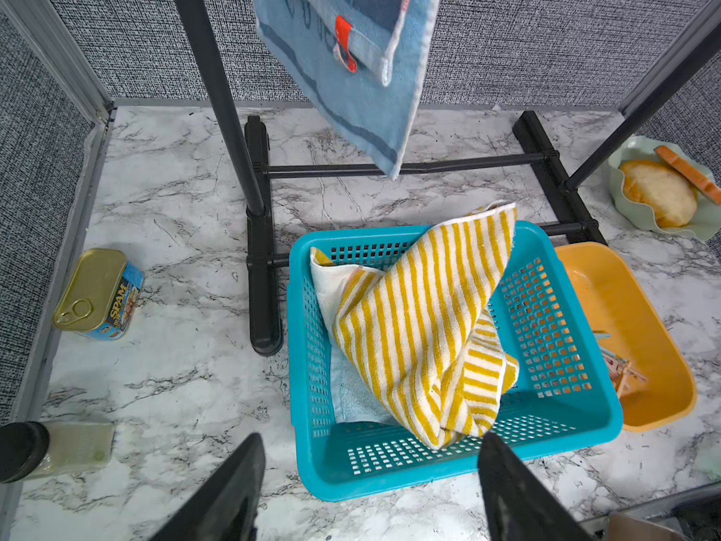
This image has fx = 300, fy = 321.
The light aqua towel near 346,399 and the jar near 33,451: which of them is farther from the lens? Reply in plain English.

That's the light aqua towel.

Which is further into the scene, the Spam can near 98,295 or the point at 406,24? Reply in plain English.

I'd go with the Spam can near 98,295.

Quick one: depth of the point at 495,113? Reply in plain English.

Around 25.7 inches.

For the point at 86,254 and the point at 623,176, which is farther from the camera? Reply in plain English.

That would be the point at 623,176.

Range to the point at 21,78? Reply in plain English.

Close to 17.4 inches.

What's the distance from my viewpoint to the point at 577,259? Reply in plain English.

The point at 577,259 sits about 19.0 inches away.

